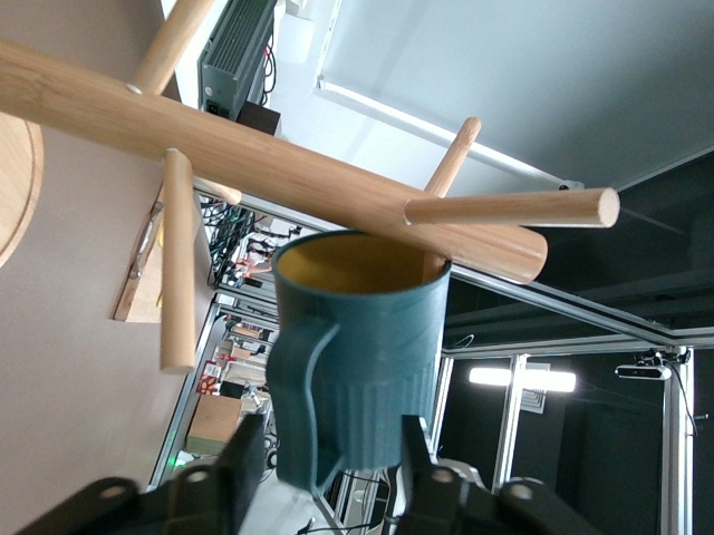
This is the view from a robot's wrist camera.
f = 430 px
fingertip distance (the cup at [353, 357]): 3.1 centimetres.
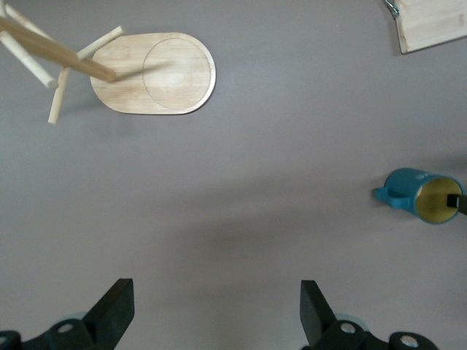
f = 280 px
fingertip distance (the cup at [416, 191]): 40.5 centimetres.
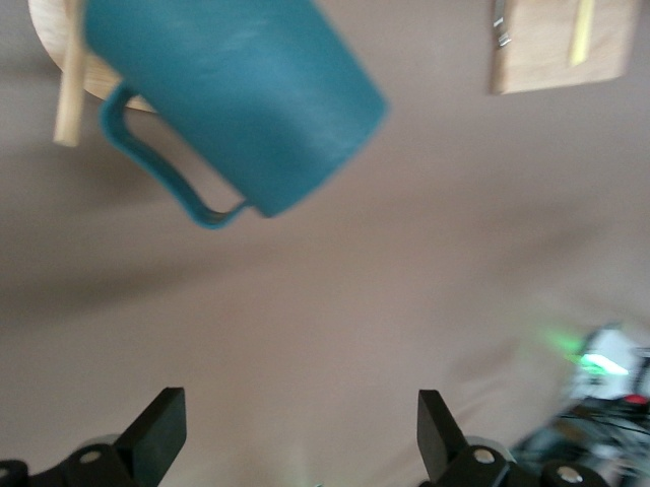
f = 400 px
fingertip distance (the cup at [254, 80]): 13.8 centimetres.
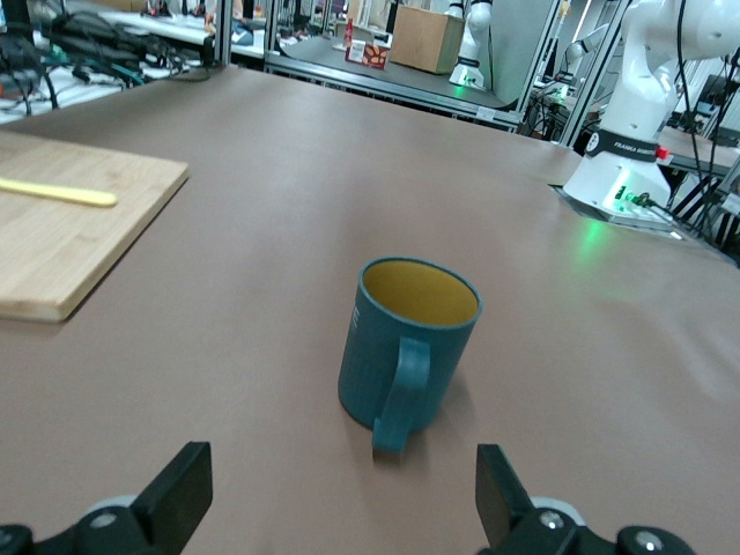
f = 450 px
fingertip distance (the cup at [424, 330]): 10.2 centimetres.
